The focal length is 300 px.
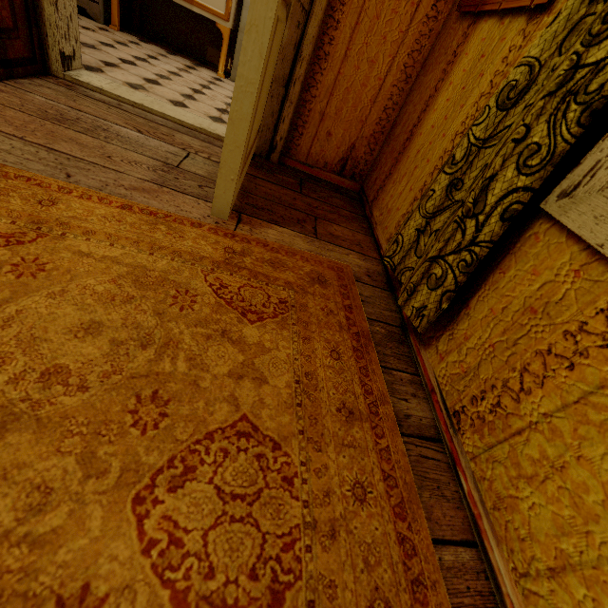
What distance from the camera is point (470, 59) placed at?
1303 millimetres

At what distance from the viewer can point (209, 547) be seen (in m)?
0.53

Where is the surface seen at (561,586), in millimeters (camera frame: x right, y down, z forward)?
(471, 516, 555)

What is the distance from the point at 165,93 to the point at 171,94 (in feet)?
0.15

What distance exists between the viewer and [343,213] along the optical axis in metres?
1.87

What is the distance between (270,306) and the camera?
1.02 m

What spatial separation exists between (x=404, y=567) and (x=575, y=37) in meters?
1.26

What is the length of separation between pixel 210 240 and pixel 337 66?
1.40m

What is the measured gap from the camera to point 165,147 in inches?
63.7

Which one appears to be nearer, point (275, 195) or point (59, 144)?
point (59, 144)

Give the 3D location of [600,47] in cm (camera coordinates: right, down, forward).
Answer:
(62, -53, 63)

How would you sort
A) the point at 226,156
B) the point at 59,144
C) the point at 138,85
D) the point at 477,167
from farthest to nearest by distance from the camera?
the point at 138,85
the point at 59,144
the point at 226,156
the point at 477,167

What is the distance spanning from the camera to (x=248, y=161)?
1639 millimetres

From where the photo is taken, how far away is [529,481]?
2.14 feet

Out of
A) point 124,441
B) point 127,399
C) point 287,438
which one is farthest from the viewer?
point 287,438

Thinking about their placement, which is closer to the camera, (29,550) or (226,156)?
(29,550)

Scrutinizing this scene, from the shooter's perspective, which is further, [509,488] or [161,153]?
[161,153]

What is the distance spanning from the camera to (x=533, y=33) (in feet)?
3.26

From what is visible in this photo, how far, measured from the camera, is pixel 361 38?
1681 mm

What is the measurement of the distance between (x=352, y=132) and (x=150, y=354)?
6.23 feet

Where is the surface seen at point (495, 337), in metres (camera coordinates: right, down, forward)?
(0.52, 0.09, 0.83)

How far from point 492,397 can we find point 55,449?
0.96 meters

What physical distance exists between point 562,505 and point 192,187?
1616mm
